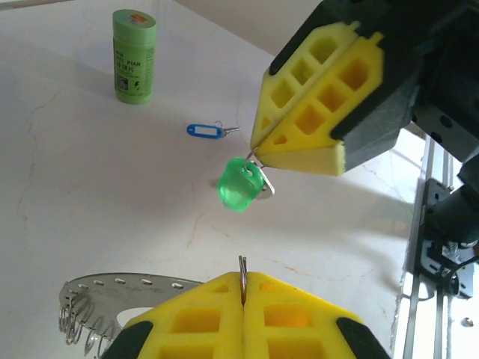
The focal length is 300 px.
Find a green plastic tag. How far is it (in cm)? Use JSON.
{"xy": [242, 182], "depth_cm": 14.1}
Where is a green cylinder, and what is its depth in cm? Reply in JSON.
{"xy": [133, 26], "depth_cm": 33.4}
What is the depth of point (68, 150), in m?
0.33
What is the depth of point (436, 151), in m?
0.56
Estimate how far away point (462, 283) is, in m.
0.35
